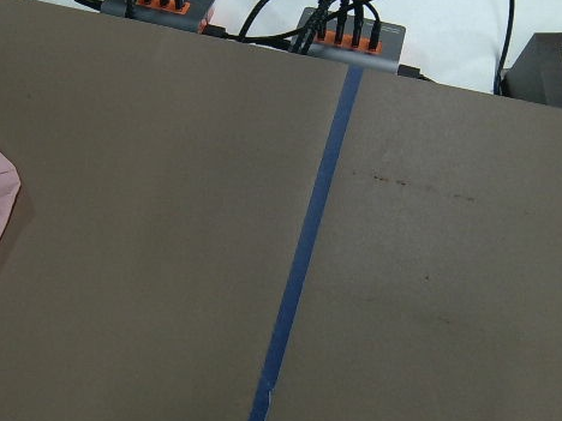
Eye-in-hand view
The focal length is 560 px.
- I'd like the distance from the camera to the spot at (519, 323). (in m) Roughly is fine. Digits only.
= 0.33
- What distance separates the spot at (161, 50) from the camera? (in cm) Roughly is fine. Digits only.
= 40
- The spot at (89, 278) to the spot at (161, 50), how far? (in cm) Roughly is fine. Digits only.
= 17
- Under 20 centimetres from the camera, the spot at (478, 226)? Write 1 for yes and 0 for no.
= 0
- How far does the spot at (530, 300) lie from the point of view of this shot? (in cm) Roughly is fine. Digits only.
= 34
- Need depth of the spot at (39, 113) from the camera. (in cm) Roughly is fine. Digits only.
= 38
